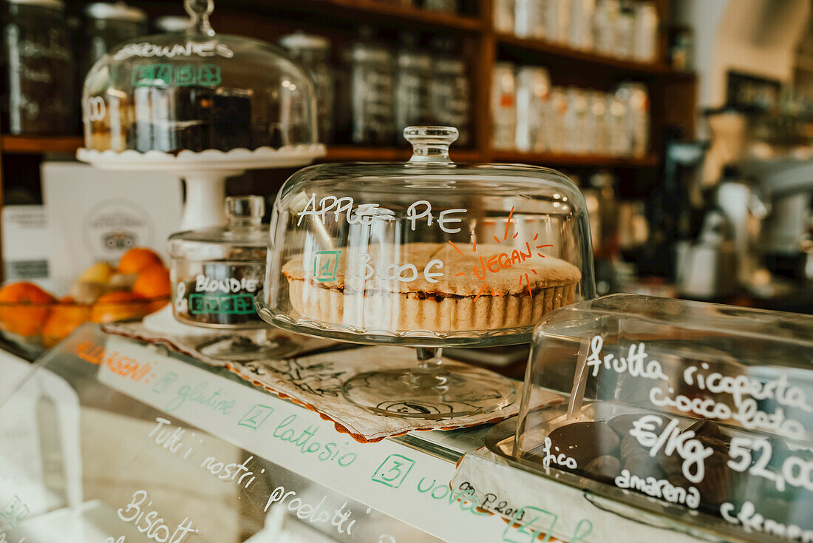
The golden pie crust @ 429,297: how long in m? Digits only.

0.239

how far between the golden pie crust @ 429,297 and the printed napkin @ 327,382
Give it in m. Digits only.

0.171

Quick check: width of the white cardboard box @ 105,214 in m? Digits only.

0.201

Now determine: the printed napkin @ 327,382 or the white cardboard box @ 105,214, which is farther from the camera?

white cardboard box

Estimate the camera's range to the golden pie crust @ 429,297. Give it in m. Digits only.

0.842

